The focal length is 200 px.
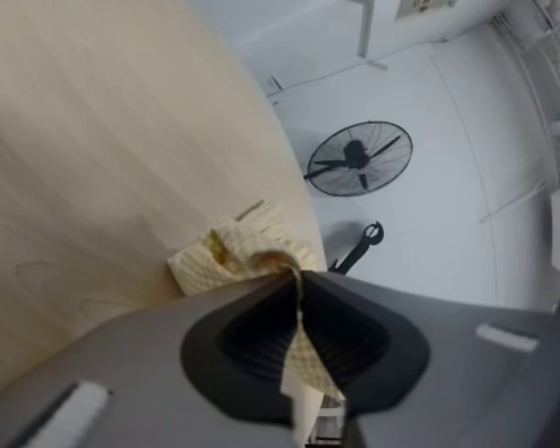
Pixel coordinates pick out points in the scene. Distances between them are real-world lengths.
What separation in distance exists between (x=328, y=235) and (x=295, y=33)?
163.3 cm

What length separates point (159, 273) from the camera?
6.73 inches

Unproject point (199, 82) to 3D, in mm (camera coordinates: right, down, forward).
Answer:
(-147, -239, 278)

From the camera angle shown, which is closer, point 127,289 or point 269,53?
point 127,289

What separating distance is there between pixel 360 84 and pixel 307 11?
0.821 m

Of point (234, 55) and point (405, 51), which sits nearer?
point (234, 55)

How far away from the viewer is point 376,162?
1.290m

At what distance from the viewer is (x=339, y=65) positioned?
1.258 m

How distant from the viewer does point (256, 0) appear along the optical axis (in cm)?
59.2

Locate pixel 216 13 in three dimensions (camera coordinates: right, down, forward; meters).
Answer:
(-0.340, -0.999, 0.614)

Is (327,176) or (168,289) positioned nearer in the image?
(168,289)

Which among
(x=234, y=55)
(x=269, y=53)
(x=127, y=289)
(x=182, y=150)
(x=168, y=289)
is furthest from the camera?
(x=269, y=53)

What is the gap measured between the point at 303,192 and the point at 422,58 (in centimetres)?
174.1

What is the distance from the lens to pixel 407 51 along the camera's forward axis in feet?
3.621

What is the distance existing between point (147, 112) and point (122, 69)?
0.059 m

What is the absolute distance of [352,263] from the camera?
1.442 metres

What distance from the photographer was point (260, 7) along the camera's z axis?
641 mm

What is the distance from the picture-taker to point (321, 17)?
0.755 meters

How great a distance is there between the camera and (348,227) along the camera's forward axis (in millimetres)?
1758

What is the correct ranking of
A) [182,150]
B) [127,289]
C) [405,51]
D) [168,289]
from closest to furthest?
[127,289]
[168,289]
[182,150]
[405,51]

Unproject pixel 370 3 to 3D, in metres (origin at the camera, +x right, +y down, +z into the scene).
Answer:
(0.505, -1.194, 0.611)

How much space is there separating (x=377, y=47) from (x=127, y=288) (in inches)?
72.27

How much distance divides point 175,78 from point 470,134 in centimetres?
211.7
